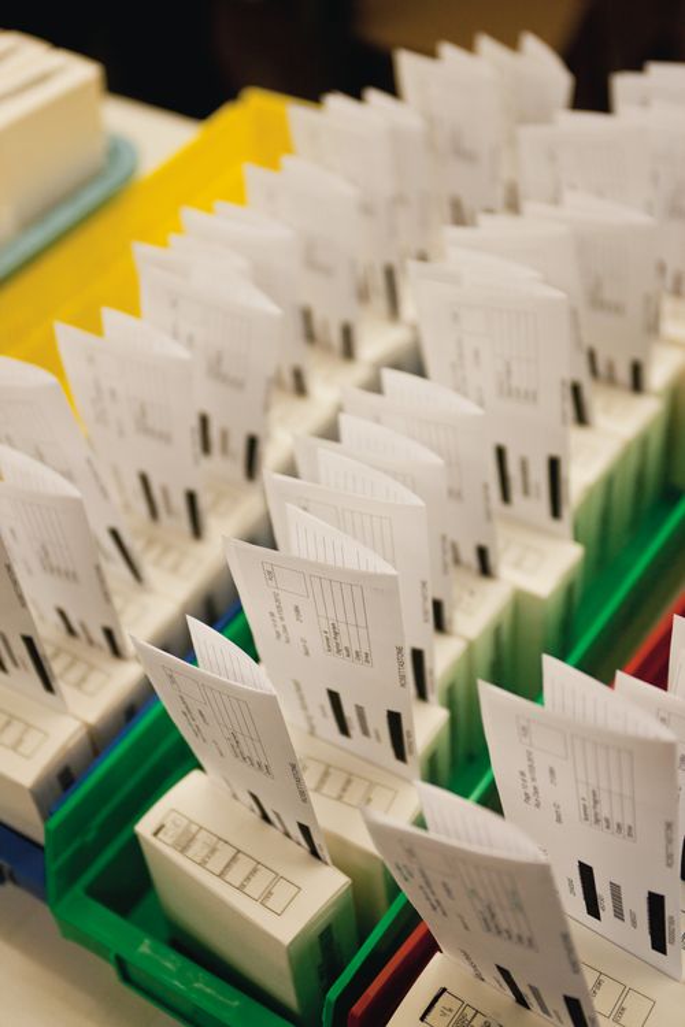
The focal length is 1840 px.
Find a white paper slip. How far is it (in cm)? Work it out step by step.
Pixel: (332, 638)
Opposite edges: (291, 507), (400, 775)
Span in pixels = sqrt((400 - 291)**2 + (775 - 507)**2) = 289 px
Physical span ~ 12.1 cm
Depth = focal length * physical span / span in pixels = 1840 * 12.1 / 289 = 77.0 cm
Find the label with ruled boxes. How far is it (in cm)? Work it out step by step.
Pixel: (228, 863)
Opposite edges: (163, 822), (291, 901)
Span in pixels = sqrt((291 - 163)**2 + (901 - 822)**2) = 150 px
Physical span ~ 6.4 cm
Depth = focal length * physical span / span in pixels = 1840 * 6.4 / 150 = 78.5 cm
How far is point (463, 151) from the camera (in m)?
1.07
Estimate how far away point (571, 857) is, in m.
0.73
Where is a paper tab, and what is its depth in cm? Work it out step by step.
Pixel: (510, 384)
Opposite edges: (474, 285), (565, 537)
Span in pixels = sqrt((565 - 474)**2 + (537 - 285)**2) = 268 px
Physical span ~ 12.9 cm
Depth = focal length * physical span / span in pixels = 1840 * 12.9 / 268 = 88.6 cm
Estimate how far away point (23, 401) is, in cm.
83.2
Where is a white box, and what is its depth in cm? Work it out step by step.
Pixel: (348, 823)
Opposite edges: (329, 744), (384, 911)
Span in pixels = sqrt((384 - 329)**2 + (911 - 744)**2) = 176 px
Physical span ~ 7.6 cm
Depth = focal length * physical span / span in pixels = 1840 * 7.6 / 176 = 79.5 cm
